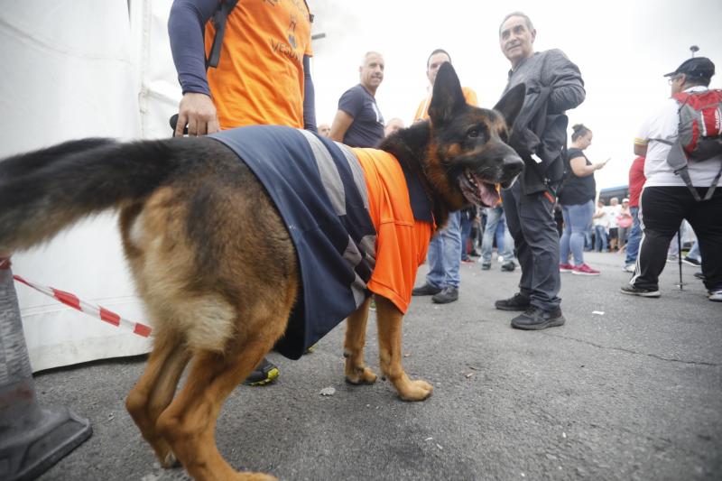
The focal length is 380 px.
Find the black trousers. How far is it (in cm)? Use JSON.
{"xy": [534, 245], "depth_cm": 205.5}
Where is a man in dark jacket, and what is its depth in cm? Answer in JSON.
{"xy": [539, 169], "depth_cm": 198.6}
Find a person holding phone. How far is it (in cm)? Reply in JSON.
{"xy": [578, 203], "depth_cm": 376.0}
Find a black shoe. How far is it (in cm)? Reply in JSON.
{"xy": [538, 319], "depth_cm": 200.3}
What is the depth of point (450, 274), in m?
2.703
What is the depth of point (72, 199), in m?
0.865
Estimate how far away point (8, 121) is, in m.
1.359
